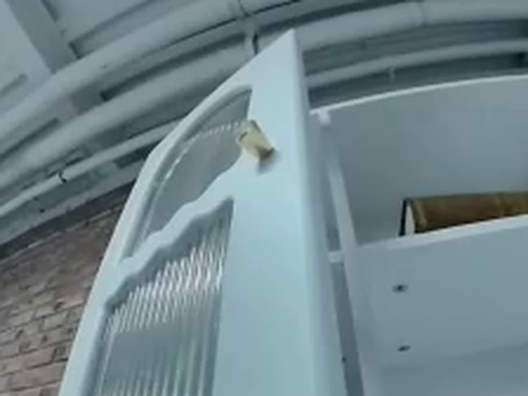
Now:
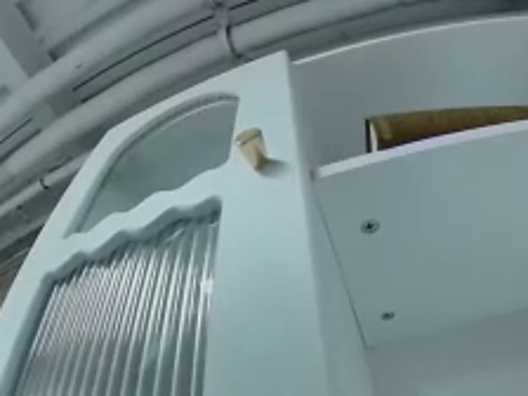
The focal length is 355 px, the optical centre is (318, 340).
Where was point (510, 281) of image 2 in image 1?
[508, 325]
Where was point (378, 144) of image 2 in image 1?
[414, 227]
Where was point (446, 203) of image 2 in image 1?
[464, 273]
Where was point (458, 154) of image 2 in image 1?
[479, 240]
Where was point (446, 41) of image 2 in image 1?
[471, 95]
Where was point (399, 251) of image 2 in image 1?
[422, 304]
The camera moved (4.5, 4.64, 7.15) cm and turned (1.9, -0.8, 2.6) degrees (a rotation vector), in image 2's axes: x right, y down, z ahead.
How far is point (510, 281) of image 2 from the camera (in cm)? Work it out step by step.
In image 1: (508, 325)
Lens distortion: too large to triangulate
Estimated depth ≈ 35.0 cm
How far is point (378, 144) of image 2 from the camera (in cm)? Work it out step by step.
In image 1: (414, 227)
Lens distortion: too large to triangulate
Estimated depth ≈ 23.9 cm
